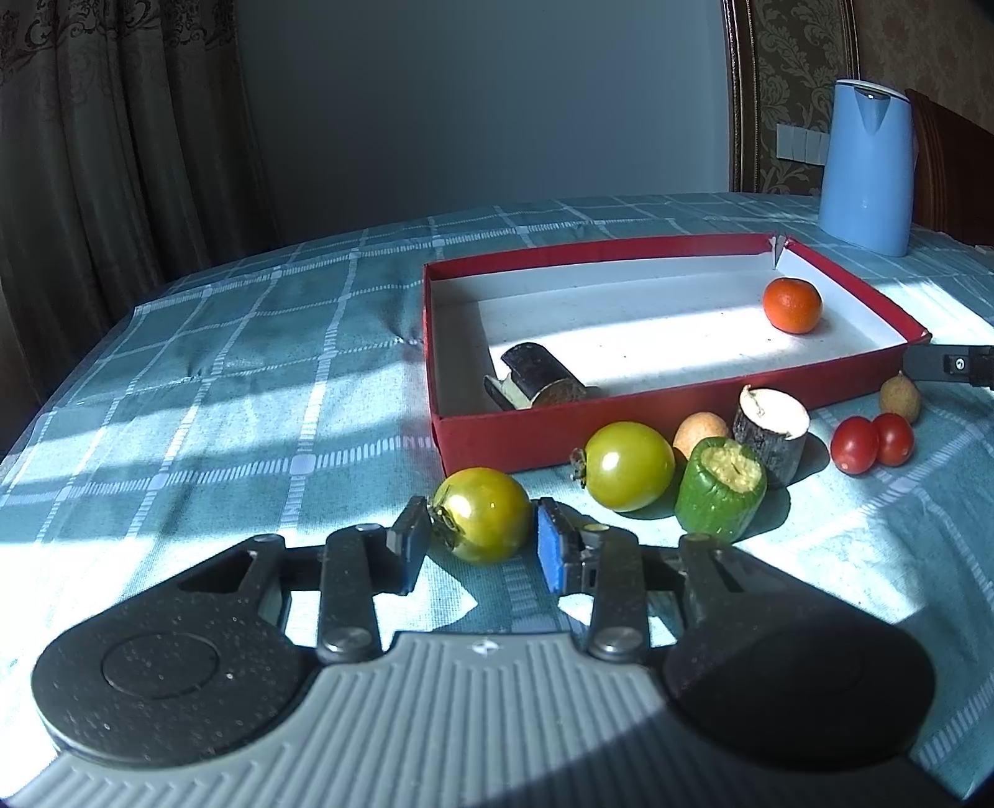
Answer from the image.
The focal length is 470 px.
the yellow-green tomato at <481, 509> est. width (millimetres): 30
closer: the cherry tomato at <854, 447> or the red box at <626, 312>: cherry tomato
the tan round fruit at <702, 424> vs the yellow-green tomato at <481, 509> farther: tan round fruit
